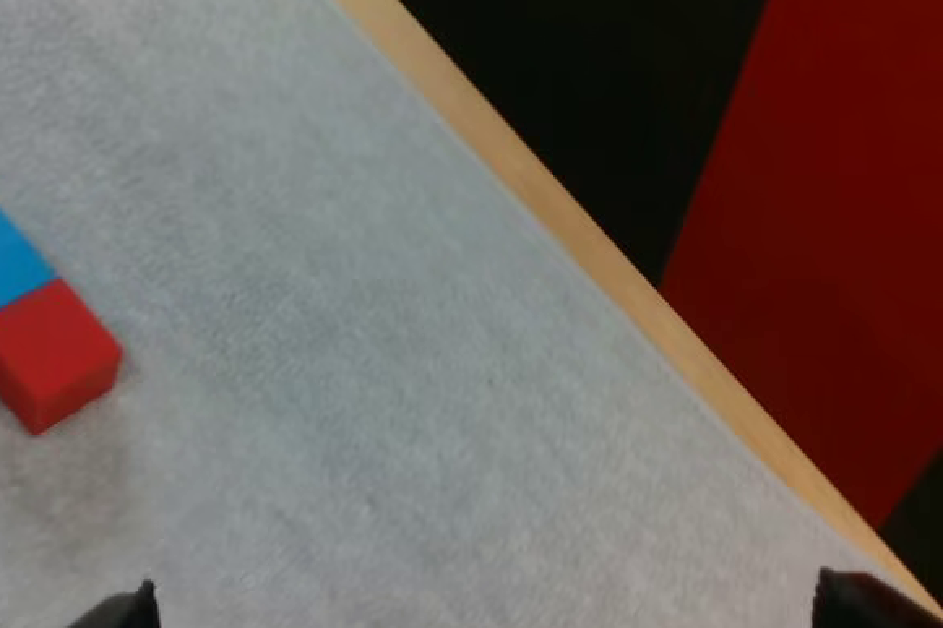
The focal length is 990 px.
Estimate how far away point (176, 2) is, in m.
0.516
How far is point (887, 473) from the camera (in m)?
0.864
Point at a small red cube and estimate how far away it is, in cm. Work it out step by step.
Pixel: (46, 356)
Endpoints: (13, 303), (79, 407)
Span in pixels = √((79 − 13)² + (407 − 303)²) = 123 px
Real span ≈ 4.8 cm
Depth = focal length × real span ÷ span in pixels = 990 × 4.8 ÷ 123 = 38.6 cm
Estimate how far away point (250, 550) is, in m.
0.409
